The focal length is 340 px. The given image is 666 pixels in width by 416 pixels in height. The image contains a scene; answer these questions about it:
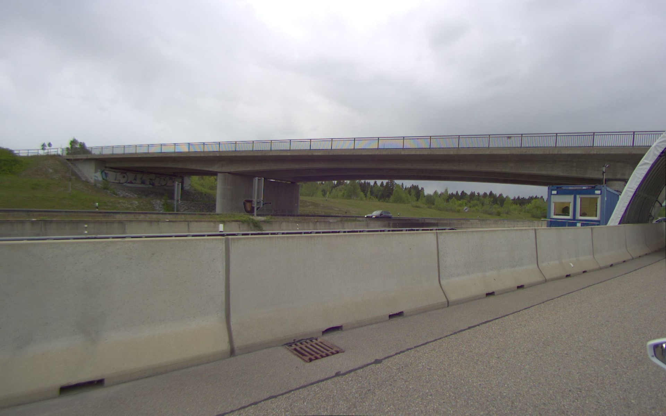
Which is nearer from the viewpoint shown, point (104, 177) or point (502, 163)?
point (502, 163)

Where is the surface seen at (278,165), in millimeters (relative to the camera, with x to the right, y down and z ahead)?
(-6745, -5082, 40415)

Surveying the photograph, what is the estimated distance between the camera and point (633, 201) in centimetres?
1573

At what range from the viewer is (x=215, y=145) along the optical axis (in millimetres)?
41644

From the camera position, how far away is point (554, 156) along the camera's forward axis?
28.9 m

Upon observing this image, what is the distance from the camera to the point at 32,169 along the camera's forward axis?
48263mm

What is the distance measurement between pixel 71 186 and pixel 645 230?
59480mm

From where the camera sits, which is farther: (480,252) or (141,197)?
(141,197)

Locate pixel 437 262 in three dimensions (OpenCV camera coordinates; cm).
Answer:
(167, 82, 560)

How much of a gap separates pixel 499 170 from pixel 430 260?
96.9 ft

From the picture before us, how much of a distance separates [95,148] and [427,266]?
60110 millimetres

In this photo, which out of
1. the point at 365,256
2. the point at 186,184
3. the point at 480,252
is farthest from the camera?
the point at 186,184

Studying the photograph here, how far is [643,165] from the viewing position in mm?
12879

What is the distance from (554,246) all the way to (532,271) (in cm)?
142

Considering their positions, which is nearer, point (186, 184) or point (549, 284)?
point (549, 284)

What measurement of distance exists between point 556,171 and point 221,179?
1424 inches

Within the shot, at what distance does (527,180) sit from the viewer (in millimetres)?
39420

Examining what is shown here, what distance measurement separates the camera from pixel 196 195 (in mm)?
60339

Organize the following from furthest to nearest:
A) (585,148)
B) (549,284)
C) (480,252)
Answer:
(585,148), (549,284), (480,252)

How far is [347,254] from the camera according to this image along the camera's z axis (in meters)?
4.53

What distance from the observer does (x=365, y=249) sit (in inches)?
186

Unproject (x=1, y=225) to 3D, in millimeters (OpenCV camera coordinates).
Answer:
(-15012, 660, 15333)

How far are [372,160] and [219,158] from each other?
2013 centimetres
